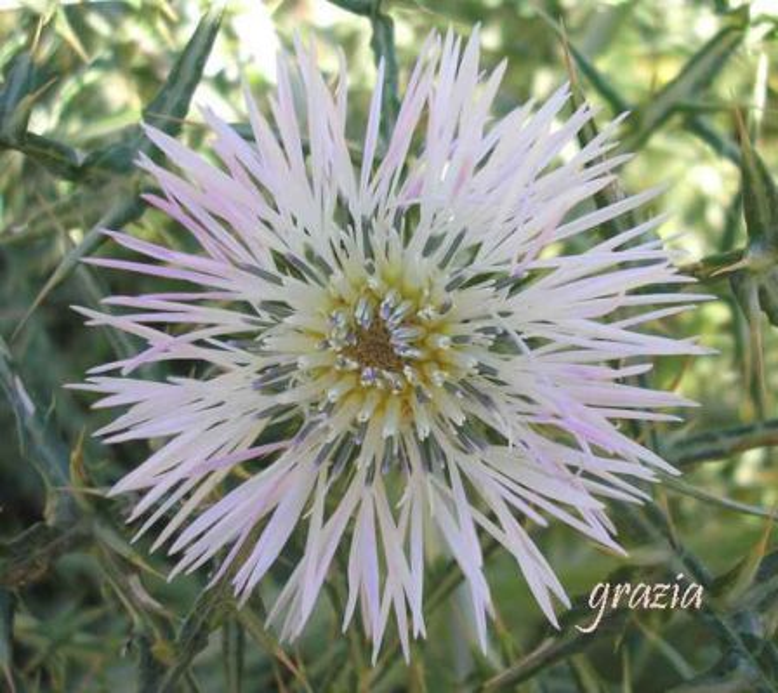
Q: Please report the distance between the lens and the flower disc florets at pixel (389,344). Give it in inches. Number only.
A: 5.5
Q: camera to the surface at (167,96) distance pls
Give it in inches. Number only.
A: 5.8
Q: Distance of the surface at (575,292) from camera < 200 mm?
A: Yes
